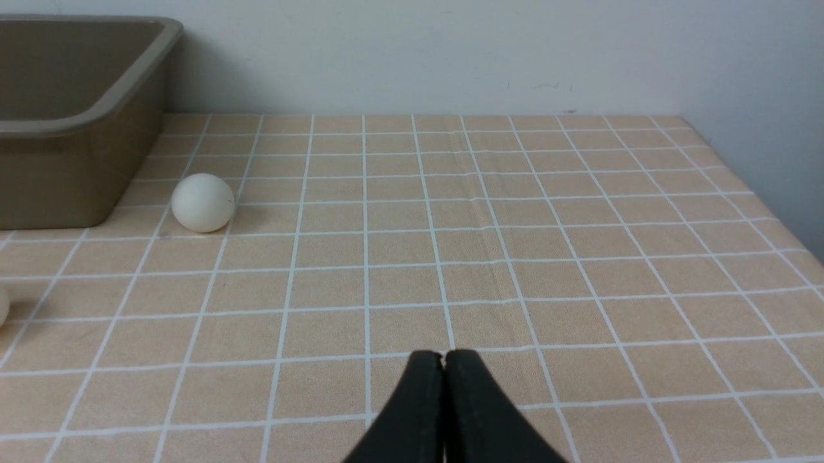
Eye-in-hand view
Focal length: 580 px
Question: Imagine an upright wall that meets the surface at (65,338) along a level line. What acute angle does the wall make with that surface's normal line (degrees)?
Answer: 0

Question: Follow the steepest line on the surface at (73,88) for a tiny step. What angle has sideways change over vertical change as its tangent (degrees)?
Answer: 6

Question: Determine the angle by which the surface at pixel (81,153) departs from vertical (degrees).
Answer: 16

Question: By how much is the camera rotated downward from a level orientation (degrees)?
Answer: 36

